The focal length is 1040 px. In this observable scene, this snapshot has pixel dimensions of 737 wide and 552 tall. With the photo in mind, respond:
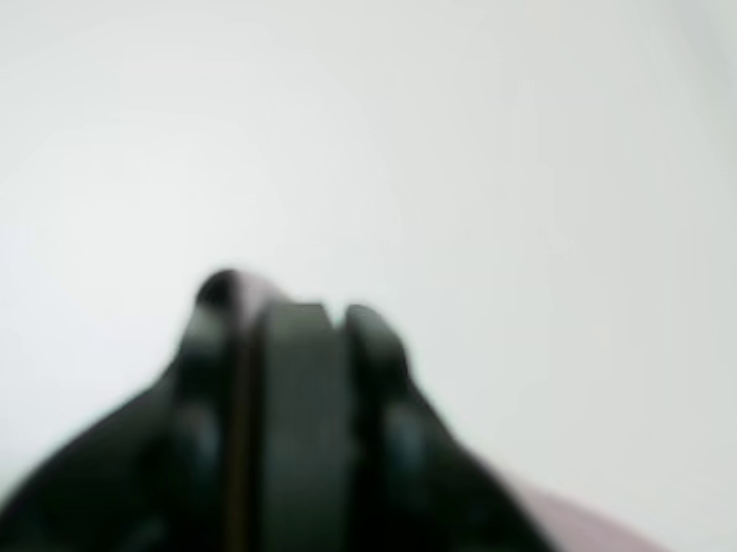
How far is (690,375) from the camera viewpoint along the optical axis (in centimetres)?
24.3

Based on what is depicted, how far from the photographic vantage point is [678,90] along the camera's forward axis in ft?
0.88

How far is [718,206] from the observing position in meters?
0.26

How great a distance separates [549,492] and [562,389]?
0.02m

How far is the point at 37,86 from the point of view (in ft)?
0.67

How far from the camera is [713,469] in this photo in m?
0.24

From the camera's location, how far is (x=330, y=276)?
0.704ft

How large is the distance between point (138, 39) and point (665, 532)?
0.502ft

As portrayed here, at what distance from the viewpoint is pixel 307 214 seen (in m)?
0.22

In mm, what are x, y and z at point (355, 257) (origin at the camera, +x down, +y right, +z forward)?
(-3, -3, 219)

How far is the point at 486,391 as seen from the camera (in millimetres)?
222

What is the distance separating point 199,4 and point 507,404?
105mm

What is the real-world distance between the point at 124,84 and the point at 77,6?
0.72 inches

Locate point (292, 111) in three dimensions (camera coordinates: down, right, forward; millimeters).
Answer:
(-34, -17, 223)

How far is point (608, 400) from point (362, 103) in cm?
8.4

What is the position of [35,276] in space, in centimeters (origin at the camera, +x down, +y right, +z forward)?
(0.0, -6.3, 19.1)

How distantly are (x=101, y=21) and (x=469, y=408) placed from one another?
0.355 ft

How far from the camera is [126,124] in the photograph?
0.21 metres
